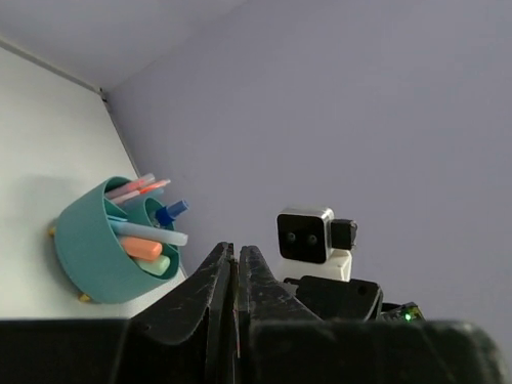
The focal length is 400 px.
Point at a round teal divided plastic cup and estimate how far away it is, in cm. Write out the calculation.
Location: (93, 260)
Edges: (90, 192), (141, 294)
Size in pixels = √((141 − 90)² + (294 − 192)²) = 114 px
Actual size ≈ 13.6 cm
Distance from the camera = focal length × actual size ÷ size in pixels = 400 × 13.6 ÷ 114 = 47.7 cm
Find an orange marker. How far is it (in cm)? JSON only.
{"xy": [145, 250], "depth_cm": 43.4}
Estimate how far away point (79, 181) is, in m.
0.60
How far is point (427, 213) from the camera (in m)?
0.72
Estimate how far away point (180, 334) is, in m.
0.07
